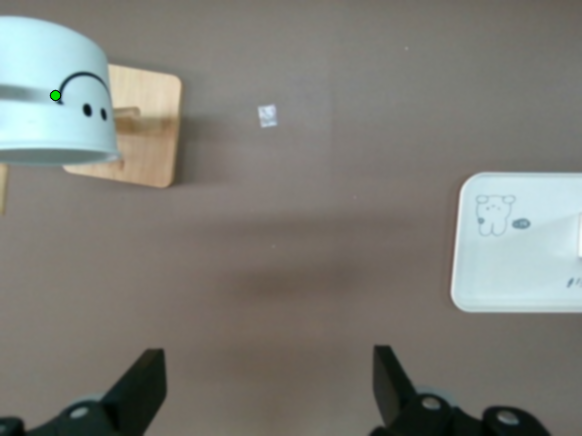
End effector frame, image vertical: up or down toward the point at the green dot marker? up
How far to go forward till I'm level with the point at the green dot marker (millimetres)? 82
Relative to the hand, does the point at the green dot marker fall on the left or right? left
